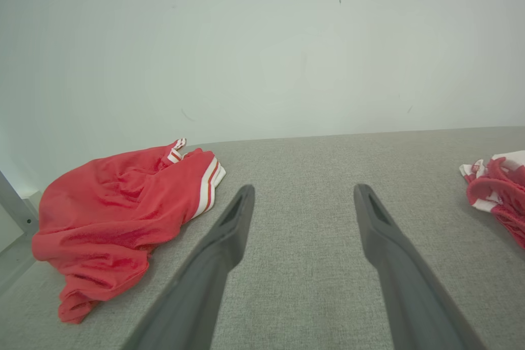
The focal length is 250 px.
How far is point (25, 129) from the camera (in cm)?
67.0
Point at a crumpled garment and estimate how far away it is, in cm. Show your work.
Location: (122, 205)
Endpoints: (50, 263), (212, 152)
Apparent span = √((212 - 50)² + (263 - 152)²) = 196 px
Physical span ≈ 22.4 cm
Distance = focal length · physical span / apparent span = 250 · 22.4 / 196 = 28.6 cm
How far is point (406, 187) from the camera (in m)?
0.31
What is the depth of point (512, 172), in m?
0.26
